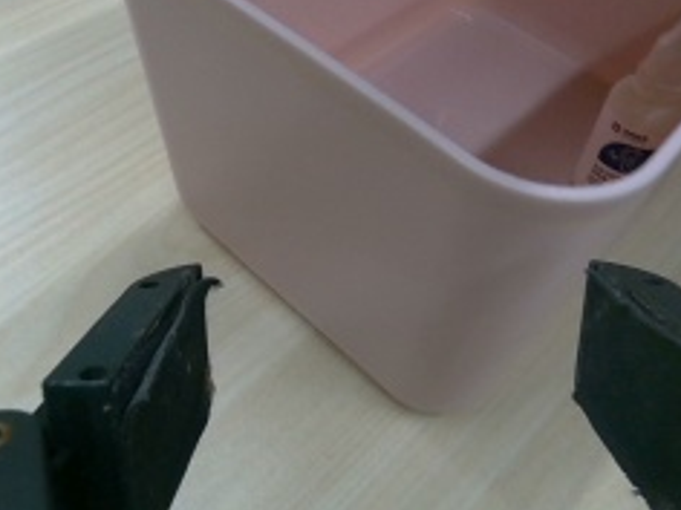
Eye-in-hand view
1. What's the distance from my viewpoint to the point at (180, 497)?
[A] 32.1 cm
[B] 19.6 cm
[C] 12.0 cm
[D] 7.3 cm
B
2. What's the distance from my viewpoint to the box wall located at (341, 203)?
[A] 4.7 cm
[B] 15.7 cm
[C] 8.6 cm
B
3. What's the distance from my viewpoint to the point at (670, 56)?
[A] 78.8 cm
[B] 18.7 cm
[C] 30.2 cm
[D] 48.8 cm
B
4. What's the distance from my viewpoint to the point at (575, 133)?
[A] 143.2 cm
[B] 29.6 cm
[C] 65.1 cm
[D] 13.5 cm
B
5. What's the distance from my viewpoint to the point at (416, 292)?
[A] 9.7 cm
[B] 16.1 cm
B
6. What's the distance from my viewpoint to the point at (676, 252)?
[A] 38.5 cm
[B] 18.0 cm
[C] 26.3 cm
C
